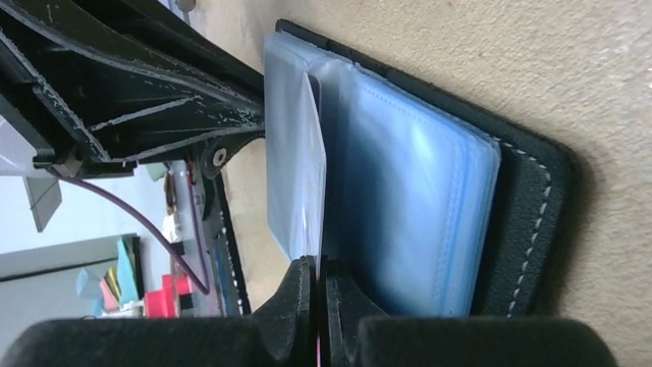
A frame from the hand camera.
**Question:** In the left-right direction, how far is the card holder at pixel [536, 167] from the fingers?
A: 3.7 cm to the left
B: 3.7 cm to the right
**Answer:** B

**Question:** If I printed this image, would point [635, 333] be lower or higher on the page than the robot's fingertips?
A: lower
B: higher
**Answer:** A

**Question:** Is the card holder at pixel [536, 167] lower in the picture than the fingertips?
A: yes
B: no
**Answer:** B

